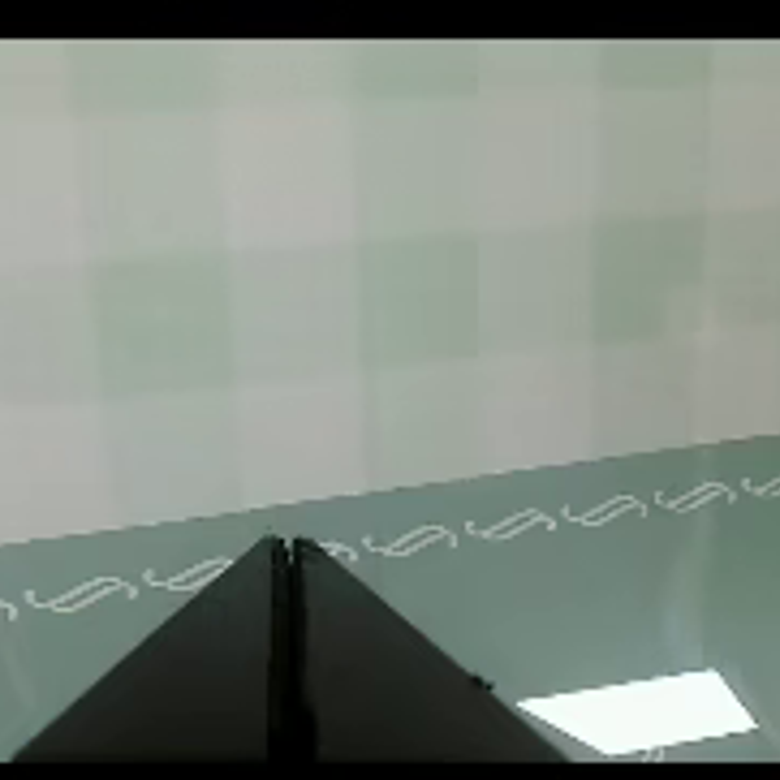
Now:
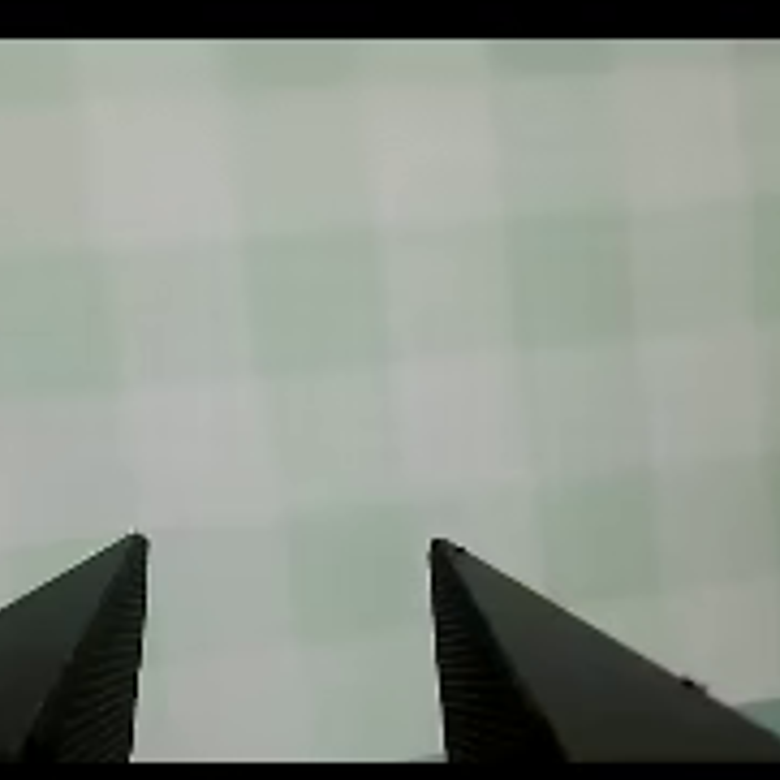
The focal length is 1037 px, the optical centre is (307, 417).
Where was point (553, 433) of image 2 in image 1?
[379, 193]
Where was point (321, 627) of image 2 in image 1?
[136, 386]
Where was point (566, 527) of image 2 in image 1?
[390, 292]
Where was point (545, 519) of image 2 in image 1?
[368, 282]
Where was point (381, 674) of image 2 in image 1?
[199, 435]
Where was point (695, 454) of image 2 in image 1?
[523, 221]
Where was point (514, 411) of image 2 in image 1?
[339, 169]
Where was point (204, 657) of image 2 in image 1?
[14, 414]
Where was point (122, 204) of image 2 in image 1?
out of view
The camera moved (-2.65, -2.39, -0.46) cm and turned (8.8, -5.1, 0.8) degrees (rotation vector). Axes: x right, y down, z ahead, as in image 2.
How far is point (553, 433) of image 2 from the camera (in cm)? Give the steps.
Match in image 1: (379, 193)
Lens distortion: small
Without the rotation = (379, 193) rotated by (-8.8, 5.1, -0.8) degrees = (468, 353)
Shift in x = 468 - 553 = -85 px
Pixels from centre = 468 - 307 = 161 px
Depth = (focal length · move right - pixels from centre · move ahead) / shift = (1037 · (-2.65) - 161 · (-0.46)) / (-85) = (-2748.05 - (-74.06)) / (-85) = -2673.99 / (-85) = 31.5 cm
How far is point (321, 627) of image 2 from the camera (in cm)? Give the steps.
Match in image 1: (136, 386)
Lens distortion: small
Without the rotation = (136, 386) rotated by (-8.8, 5.1, -0.8) degrees = (230, 547)
Shift in x = 230 - 321 = -91 px
Pixels from centre = 230 - 307 = -77 px
Depth = (focal length · move right - pixels from centre · move ahead) / shift = (1037 · (-2.65) - (-77) · (-0.46)) / (-91) = (-2748.05 - 35.42) / (-91) = -2783.47 / (-91) = 30.6 cm
